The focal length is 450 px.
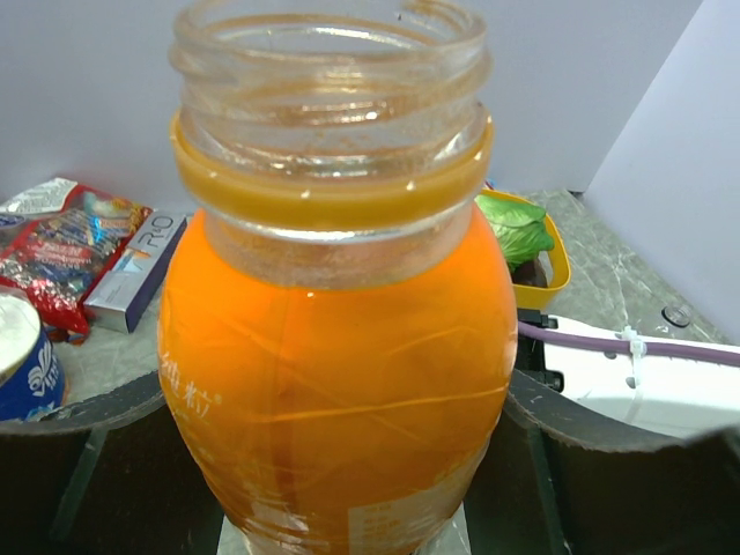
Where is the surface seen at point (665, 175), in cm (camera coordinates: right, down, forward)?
(55.9, -19.8, 84.3)

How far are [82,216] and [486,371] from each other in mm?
652

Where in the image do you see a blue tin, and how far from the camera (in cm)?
(17,347), 39.1 cm

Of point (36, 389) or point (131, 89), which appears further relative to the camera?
point (131, 89)

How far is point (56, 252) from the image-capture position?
0.535m

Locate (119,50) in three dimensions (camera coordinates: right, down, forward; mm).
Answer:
(-294, -272, 529)

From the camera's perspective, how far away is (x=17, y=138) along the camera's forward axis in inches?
21.87

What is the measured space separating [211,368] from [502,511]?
0.062 m

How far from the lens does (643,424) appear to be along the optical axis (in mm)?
255

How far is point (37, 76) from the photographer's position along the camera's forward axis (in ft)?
1.697

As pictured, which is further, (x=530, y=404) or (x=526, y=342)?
(x=526, y=342)

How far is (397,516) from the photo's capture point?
76 millimetres

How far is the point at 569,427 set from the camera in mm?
73

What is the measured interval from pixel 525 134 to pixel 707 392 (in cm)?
70.9

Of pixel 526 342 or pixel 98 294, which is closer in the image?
pixel 526 342

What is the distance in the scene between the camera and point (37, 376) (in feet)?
1.349

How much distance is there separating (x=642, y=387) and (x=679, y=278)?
2.426 ft

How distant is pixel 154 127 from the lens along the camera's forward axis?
2.001ft
